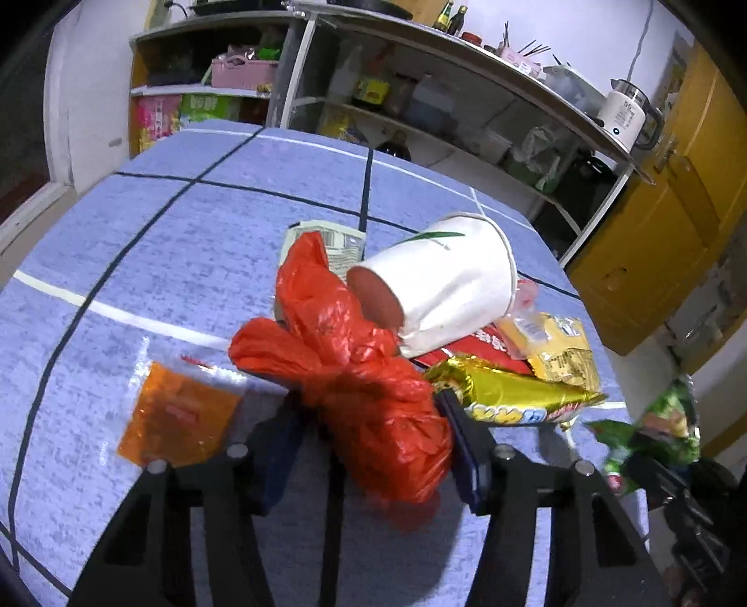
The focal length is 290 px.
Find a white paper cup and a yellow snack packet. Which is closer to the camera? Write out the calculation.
White paper cup: at (444, 285), depth ≈ 12.7 cm
Yellow snack packet: at (560, 350), depth ≈ 17.0 cm
Depths: 12.7 < 17.0
Answer: white paper cup
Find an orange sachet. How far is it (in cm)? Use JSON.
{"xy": [182, 415], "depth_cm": 9.9}
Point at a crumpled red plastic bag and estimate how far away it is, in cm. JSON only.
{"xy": [354, 369], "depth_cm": 9.6}
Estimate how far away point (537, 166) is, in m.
0.831
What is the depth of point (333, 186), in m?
0.263
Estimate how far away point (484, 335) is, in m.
0.176
